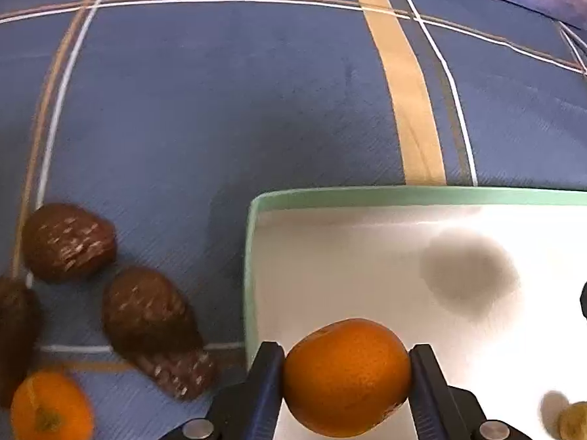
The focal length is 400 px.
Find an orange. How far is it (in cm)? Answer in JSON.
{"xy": [346, 377], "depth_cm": 10.0}
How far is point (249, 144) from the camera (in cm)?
19.3
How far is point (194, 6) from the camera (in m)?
0.22
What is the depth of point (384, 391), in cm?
10.1
